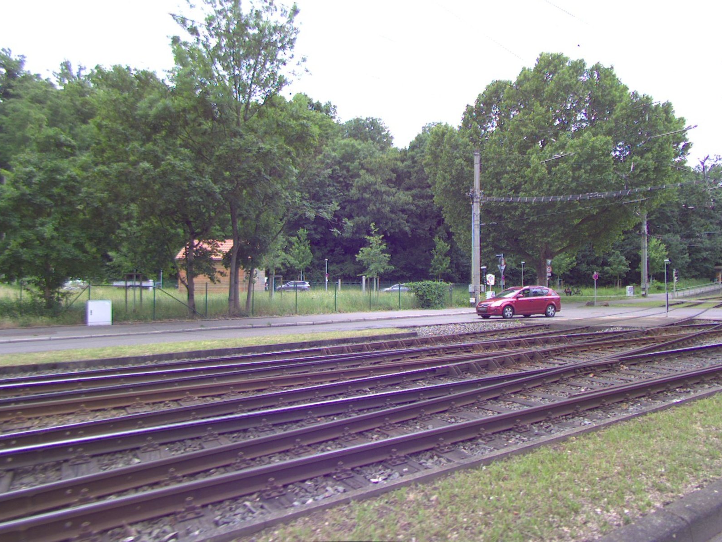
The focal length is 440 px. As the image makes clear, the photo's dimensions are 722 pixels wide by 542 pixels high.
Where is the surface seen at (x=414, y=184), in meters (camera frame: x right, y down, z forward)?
(8.27, -12.64, 68.19)

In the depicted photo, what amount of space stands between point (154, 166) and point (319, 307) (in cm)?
1090

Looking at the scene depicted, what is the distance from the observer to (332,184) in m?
60.9

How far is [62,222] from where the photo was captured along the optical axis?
1914 cm

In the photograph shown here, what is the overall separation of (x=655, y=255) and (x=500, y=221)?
29162mm

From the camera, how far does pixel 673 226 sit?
68.5 metres

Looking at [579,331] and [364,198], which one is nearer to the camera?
[579,331]

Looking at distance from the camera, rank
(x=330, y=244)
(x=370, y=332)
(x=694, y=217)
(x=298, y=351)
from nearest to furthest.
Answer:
(x=298, y=351) → (x=370, y=332) → (x=330, y=244) → (x=694, y=217)

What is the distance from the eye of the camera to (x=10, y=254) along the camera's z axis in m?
16.4

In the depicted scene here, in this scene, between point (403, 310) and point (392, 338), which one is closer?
point (392, 338)

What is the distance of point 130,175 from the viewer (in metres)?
16.3

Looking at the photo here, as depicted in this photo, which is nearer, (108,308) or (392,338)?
(392,338)

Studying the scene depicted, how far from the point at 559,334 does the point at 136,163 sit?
14967 millimetres

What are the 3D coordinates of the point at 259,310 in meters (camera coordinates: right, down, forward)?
(-5.12, 1.90, 22.46)

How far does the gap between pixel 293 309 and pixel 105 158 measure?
35.3ft

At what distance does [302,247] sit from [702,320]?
42.1 m

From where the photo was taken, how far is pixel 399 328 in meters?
13.4

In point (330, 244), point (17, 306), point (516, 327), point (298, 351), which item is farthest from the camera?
point (330, 244)

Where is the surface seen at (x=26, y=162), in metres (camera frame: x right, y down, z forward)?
(-12.88, -4.00, 17.06)

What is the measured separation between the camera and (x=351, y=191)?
189 feet

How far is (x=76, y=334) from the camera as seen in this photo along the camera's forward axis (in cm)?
1450

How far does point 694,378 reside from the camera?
24.2 ft

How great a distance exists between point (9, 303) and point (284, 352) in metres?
14.7
